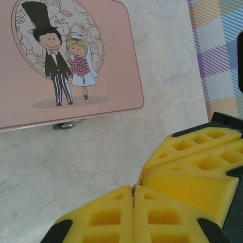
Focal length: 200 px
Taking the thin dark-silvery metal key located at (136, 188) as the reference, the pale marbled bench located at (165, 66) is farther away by 441 mm.
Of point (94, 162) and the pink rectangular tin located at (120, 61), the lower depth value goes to the pink rectangular tin located at (120, 61).
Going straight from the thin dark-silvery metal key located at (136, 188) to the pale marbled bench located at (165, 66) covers 489 mm.
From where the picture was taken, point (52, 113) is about 232 mm away.
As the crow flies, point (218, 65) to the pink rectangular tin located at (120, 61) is 495 mm.
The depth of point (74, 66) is 256 mm.
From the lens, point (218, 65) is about 658 mm away.
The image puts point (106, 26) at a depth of 294 mm.
